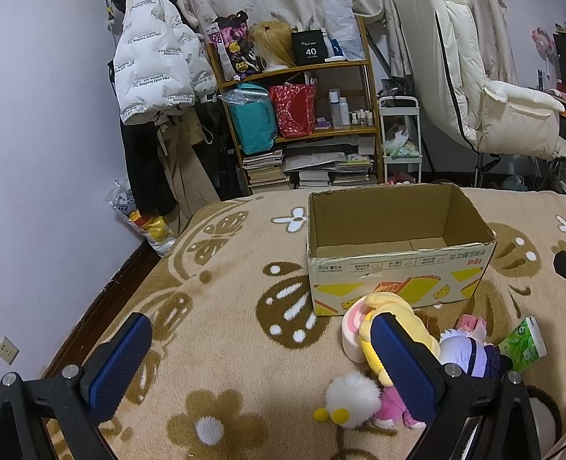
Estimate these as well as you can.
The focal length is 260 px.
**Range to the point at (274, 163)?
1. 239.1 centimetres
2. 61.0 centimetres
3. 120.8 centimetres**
3.

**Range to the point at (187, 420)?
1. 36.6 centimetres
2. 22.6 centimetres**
2.

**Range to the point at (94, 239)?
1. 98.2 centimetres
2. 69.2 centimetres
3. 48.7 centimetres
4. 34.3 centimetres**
1.

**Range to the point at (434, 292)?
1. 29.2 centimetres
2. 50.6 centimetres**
1.

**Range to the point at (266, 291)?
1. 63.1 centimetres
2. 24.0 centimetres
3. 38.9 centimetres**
3.

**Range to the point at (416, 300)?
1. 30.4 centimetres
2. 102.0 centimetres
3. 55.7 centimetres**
1.

